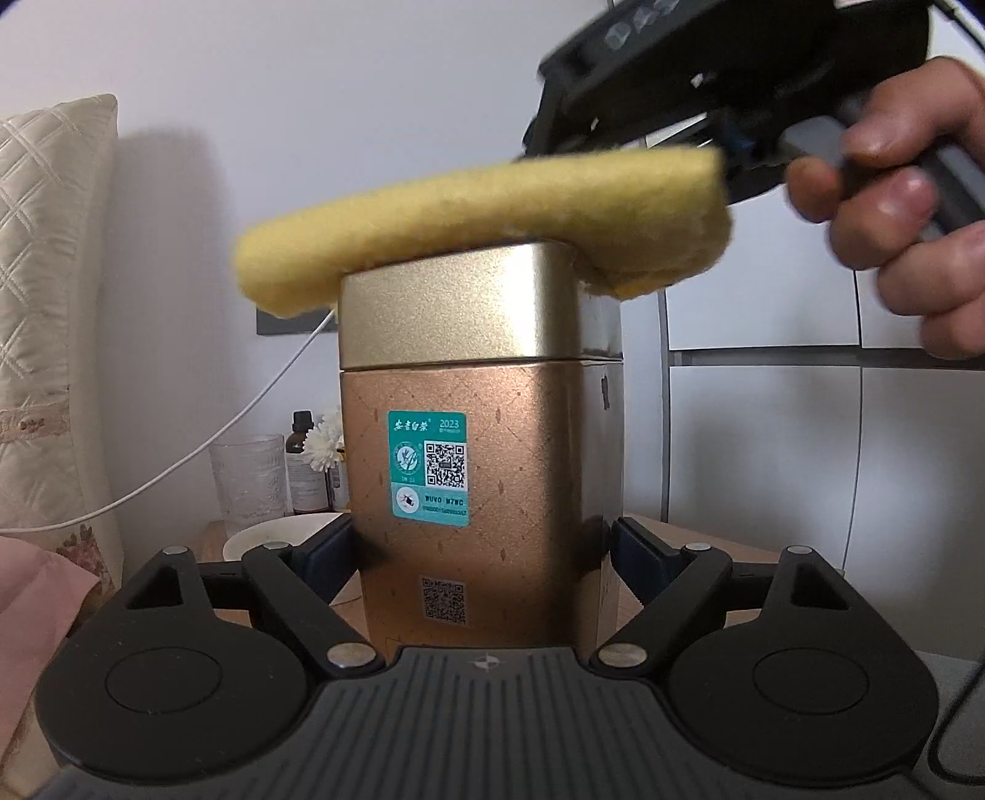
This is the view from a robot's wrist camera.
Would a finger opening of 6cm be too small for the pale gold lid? no
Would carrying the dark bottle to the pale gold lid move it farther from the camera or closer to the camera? closer
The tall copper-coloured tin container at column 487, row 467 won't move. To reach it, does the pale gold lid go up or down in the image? down
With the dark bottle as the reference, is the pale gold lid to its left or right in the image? right
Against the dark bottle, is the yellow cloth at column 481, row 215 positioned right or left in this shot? right
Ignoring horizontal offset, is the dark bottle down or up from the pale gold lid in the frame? down
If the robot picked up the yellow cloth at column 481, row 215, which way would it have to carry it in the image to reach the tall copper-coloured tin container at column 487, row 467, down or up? down
